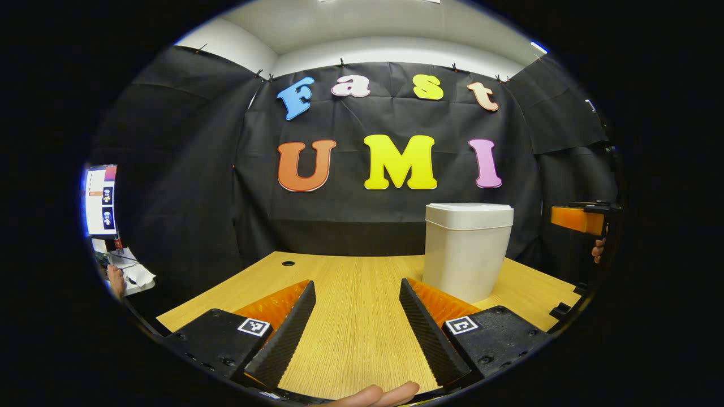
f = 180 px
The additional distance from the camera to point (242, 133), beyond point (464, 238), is 460 millimetres.
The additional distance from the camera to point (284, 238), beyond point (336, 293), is 379 millimetres.
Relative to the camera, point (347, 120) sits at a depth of 802 millimetres.
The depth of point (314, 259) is 717 millimetres.
